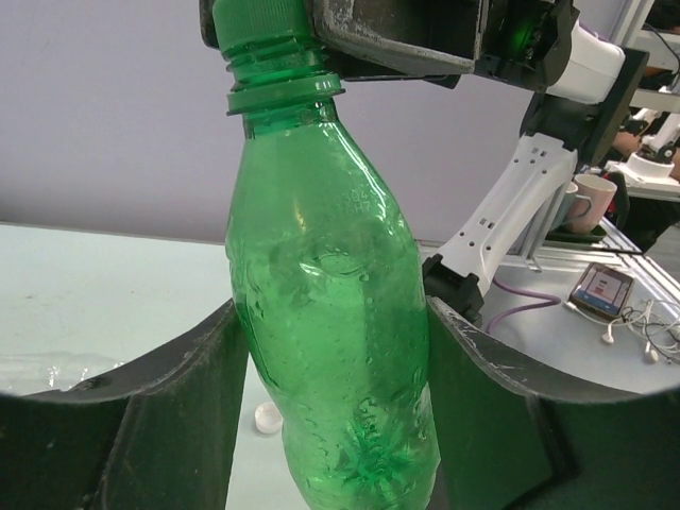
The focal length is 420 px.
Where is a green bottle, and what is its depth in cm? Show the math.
Location: (329, 298)
Endpoints: (231, 267), (413, 241)
Span in pixels = sqrt((413 - 231)^2 + (267 - 241)^2) = 184 px
Actual span ≈ 5.2 cm
Depth = focal length * actual span / span in pixels = 420 * 5.2 / 184 = 11.9 cm
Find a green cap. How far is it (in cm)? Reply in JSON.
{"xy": [244, 21], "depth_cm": 9.6}
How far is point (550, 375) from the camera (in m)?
0.080
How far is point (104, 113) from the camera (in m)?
0.674
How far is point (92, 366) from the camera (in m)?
0.483
